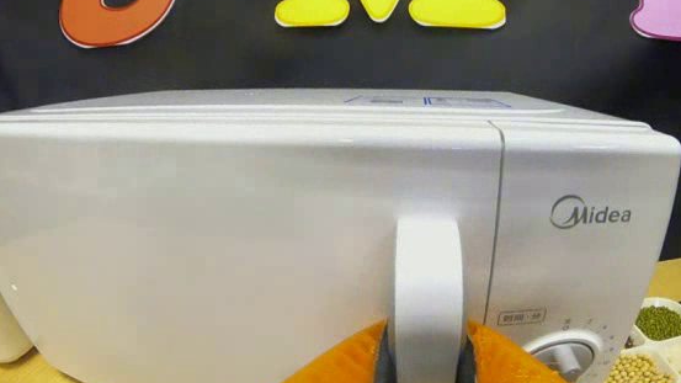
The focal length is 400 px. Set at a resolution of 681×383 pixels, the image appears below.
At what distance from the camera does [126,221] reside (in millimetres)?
145

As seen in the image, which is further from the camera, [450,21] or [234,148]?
[450,21]

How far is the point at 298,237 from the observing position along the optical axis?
0.133 m

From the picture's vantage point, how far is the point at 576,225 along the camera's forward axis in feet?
0.386

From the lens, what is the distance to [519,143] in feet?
0.373

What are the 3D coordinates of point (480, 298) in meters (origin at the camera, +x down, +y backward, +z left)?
(0.045, -0.132, -0.049)

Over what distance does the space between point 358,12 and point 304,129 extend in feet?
1.613

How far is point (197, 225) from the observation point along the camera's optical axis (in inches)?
5.46

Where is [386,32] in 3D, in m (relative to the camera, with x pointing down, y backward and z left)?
(-0.265, -0.534, -0.059)

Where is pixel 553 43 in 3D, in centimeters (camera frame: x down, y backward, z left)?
(-25.0, -48.5, -31.0)

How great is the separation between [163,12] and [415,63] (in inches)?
17.00

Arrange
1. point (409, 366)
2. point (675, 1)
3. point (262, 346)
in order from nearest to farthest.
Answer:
1. point (409, 366)
2. point (262, 346)
3. point (675, 1)

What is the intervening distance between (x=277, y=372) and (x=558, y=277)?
0.124 meters

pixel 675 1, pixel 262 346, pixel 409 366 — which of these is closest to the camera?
pixel 409 366

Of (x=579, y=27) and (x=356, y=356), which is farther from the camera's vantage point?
(x=579, y=27)

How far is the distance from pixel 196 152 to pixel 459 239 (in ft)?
0.307

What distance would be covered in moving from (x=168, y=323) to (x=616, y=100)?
2.031ft

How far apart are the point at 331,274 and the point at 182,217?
0.059 metres

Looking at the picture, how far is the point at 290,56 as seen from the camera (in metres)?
0.557

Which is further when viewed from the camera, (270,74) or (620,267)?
(270,74)

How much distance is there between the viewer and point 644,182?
0.110m

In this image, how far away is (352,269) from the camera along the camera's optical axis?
0.133 m

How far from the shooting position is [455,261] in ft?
0.364
